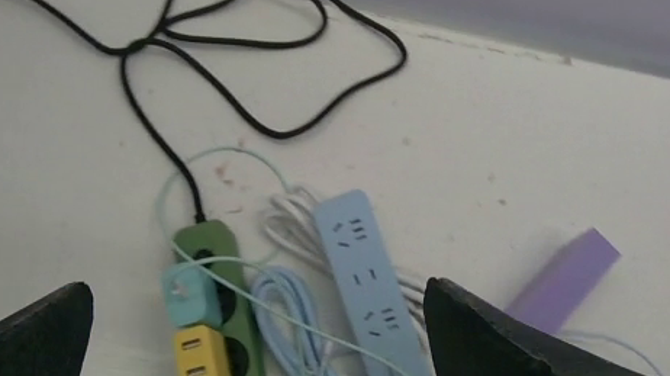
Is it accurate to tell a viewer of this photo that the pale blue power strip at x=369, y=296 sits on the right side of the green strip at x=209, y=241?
yes

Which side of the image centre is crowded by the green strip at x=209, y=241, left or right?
left

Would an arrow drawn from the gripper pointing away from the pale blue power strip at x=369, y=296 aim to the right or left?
left

